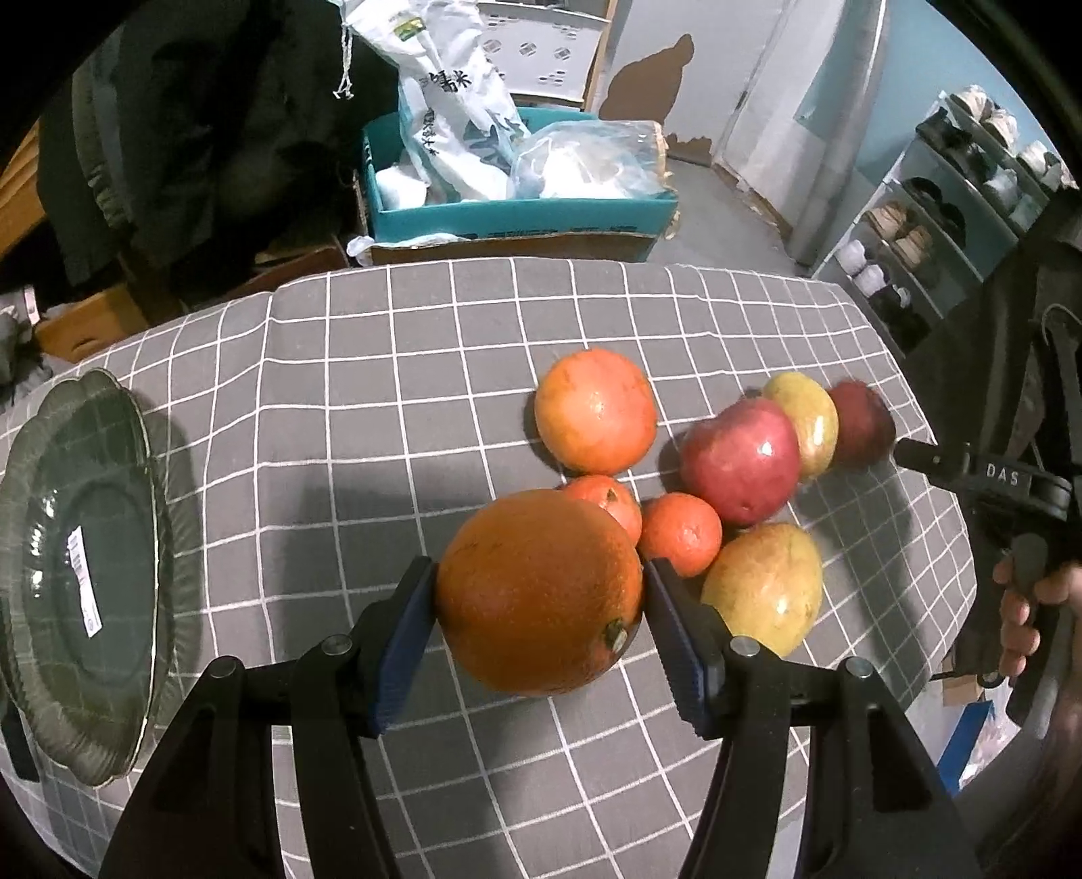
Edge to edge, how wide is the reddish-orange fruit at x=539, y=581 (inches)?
2.1 in
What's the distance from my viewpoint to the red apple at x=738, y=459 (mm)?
193 mm
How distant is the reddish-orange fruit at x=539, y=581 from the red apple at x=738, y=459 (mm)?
145 mm
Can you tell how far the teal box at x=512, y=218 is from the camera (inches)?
14.6 in
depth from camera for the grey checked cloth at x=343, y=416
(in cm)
20.5 cm
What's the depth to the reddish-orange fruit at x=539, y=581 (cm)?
9.2 cm
